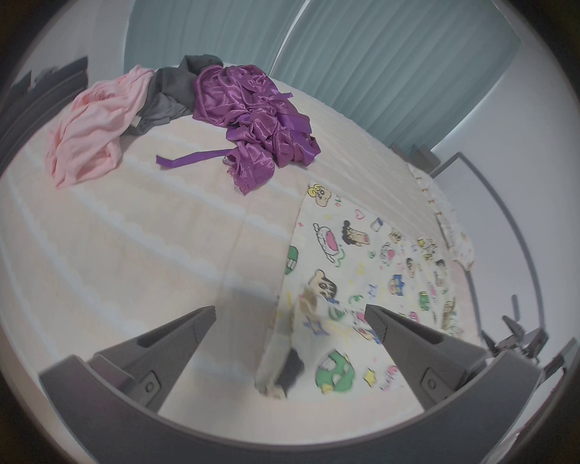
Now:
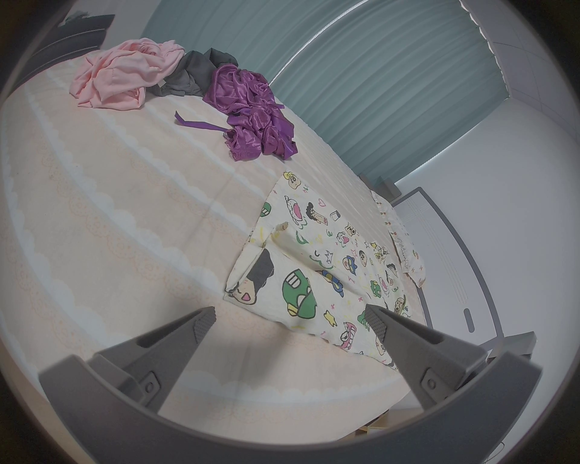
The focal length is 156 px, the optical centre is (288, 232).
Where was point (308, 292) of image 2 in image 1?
[345, 369]
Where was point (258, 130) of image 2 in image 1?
[265, 139]
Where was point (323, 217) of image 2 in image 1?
[362, 235]
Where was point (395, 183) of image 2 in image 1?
[432, 150]
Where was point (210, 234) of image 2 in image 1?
[229, 320]
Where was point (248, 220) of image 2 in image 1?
[271, 282]
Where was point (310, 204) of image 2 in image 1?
[346, 222]
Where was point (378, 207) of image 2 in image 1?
[419, 183]
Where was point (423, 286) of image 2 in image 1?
[472, 269]
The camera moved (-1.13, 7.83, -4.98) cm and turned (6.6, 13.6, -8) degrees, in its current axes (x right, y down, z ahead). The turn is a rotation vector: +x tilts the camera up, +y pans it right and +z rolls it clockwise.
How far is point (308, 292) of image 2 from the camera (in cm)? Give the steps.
Same point in image 1: (345, 369)
Lens distortion: too large to triangulate
Depth by eye ≈ 15.2 cm
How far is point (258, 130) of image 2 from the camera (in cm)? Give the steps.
Same point in image 1: (265, 139)
Lens distortion: too large to triangulate
Depth by eye ≈ 29.0 cm
